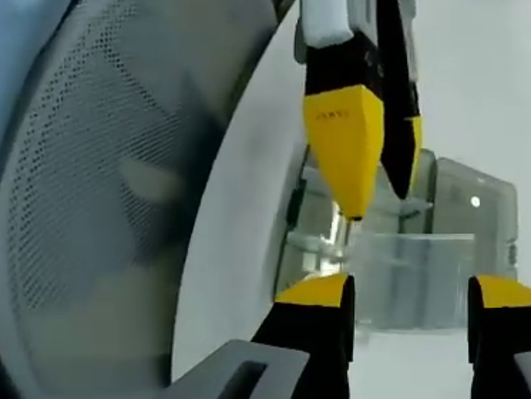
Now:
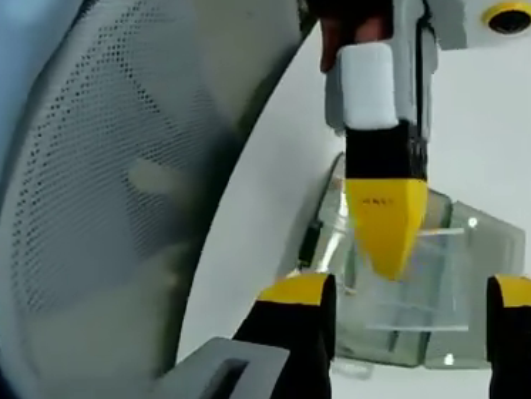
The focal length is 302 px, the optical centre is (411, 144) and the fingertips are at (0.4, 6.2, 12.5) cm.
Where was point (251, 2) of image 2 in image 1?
out of view
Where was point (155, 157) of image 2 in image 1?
[145, 141]
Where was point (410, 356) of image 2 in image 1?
[408, 319]
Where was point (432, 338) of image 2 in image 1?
[429, 300]
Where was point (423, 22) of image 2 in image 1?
out of view
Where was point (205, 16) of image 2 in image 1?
[185, 7]
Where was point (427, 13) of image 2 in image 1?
out of view
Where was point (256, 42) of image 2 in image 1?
[234, 32]
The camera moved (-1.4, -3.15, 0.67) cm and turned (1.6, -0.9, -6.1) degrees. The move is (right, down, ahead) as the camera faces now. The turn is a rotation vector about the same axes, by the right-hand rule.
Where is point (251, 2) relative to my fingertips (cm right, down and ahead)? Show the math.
Match in image 1: out of view, so can't triangulate
Depth ≈ 22.5 cm
Right of the camera ≈ -14.6 cm
Down from the camera ≈ -12.9 cm
From the fingertips = (right, down, depth) − fingertips = (-14.6, -12.9, 22.5) − (0.4, 6.2, 12.5) = (-15.0, -19.1, 10.0) cm
Is that point where the fingertips would close? no
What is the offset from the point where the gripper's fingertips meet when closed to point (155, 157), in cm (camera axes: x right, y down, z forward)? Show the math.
Match in image 1: (145, 141)
Lens distortion: too large to triangulate
Depth ≈ 18.3 cm
Right of the camera ≈ -21.2 cm
Down from the camera ≈ 1.1 cm
From the fingertips = (right, down, depth) − fingertips = (-21.2, 1.1, 18.3) − (0.4, 6.2, 12.5) = (-21.6, -5.1, 5.8) cm
Is that point where the fingertips would close? no
